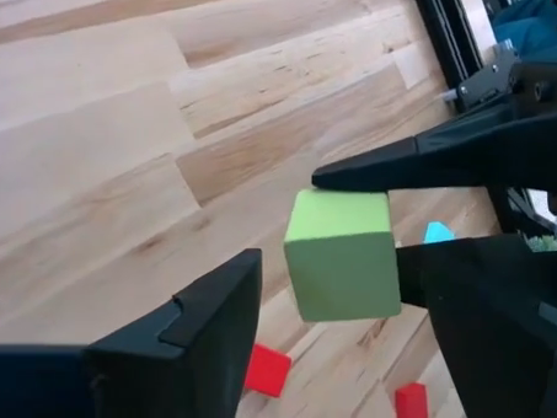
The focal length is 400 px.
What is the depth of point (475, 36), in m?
0.54
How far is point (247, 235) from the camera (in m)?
0.30
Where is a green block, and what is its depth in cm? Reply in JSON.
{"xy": [339, 246], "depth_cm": 11.6}
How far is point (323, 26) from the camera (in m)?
0.38
